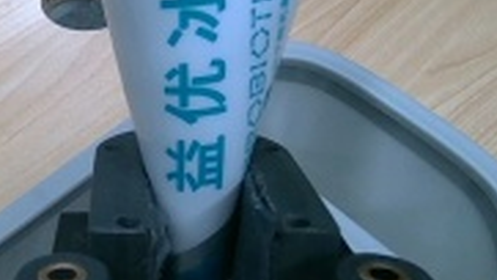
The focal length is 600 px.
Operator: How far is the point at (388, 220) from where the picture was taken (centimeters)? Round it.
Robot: around 15 cm
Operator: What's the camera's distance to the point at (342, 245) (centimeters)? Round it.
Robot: around 8 cm
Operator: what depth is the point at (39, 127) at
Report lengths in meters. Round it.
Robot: around 0.26 m
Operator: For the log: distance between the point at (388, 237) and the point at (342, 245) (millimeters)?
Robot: around 76 mm
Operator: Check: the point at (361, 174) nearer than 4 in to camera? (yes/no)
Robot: no
